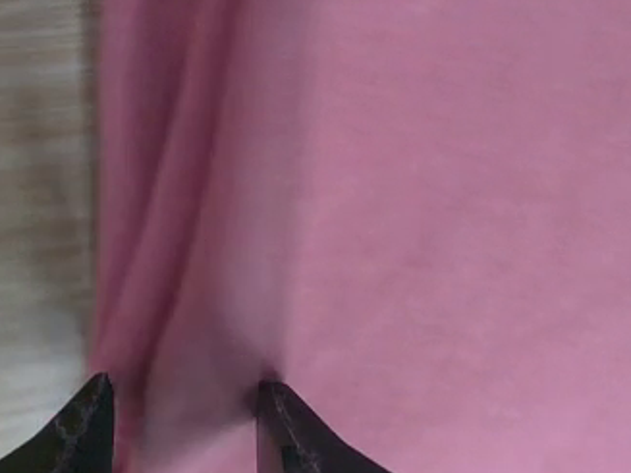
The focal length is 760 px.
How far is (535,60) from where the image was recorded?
0.508 ft

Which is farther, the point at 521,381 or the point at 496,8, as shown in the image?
the point at 521,381

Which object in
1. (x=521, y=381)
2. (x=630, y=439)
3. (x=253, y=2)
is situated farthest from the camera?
(x=630, y=439)

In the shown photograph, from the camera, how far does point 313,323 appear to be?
0.166 meters

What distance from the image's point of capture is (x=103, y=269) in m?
0.143

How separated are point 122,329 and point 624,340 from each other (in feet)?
0.420

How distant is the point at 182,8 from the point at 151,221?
38 millimetres

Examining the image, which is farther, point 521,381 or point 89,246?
point 521,381

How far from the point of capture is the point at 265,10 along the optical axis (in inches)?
5.18

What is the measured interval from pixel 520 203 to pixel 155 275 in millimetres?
79

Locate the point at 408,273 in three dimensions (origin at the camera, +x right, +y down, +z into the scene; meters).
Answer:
(0.020, 0.008, 0.168)

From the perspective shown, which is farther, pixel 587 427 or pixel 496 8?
pixel 587 427

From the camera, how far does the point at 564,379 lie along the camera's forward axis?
20.2 cm

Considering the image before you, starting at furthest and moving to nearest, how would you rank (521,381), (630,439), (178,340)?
(630,439), (521,381), (178,340)

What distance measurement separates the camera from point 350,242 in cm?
16.0

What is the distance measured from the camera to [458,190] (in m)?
0.163

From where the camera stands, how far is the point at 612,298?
0.193 m

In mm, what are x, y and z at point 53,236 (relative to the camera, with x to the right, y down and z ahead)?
(-49, 0, 137)

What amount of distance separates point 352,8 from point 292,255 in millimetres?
49

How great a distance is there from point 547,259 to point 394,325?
3.7cm

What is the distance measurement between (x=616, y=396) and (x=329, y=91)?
0.412 ft

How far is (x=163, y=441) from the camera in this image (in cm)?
16.4

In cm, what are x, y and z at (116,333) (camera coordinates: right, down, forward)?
(-4.0, 1.9, 14.9)
